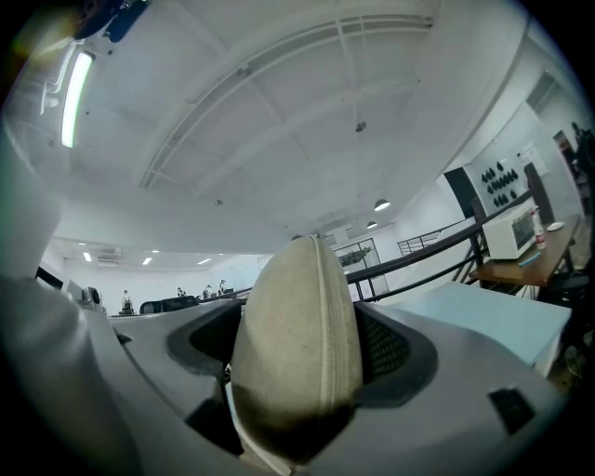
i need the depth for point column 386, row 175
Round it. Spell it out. three hundred ninety-nine centimetres
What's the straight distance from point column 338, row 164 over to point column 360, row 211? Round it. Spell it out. three hundred thirty-one centimetres
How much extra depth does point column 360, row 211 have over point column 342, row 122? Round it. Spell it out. three hundred seventy-nine centimetres
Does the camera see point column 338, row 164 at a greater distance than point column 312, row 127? yes
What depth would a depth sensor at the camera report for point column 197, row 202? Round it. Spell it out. three hundred six centimetres
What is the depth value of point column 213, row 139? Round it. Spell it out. one hundred ninety-seven centimetres
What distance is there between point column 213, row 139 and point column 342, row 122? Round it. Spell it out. two hundred forty-five centimetres
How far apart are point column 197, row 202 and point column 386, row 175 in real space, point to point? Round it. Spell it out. five hundred sixty-four centimetres
